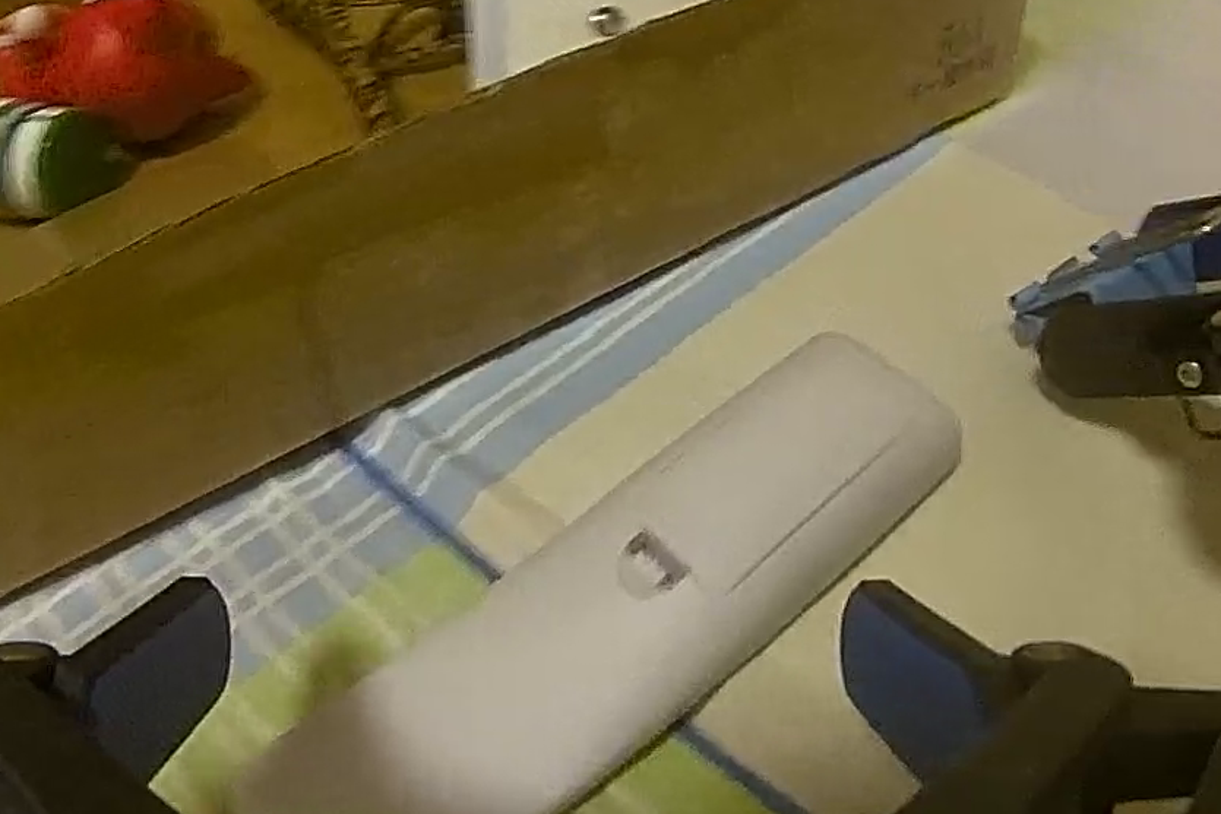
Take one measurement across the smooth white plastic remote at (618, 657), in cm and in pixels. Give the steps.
Actual size ≈ 3.7 cm
Endpoints: (538, 550), (669, 725)
Apparent size = √((669 − 538)² + (725 − 550)²) = 219 px
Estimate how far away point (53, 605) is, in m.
0.191
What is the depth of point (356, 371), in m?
0.206
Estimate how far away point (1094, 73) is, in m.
0.297
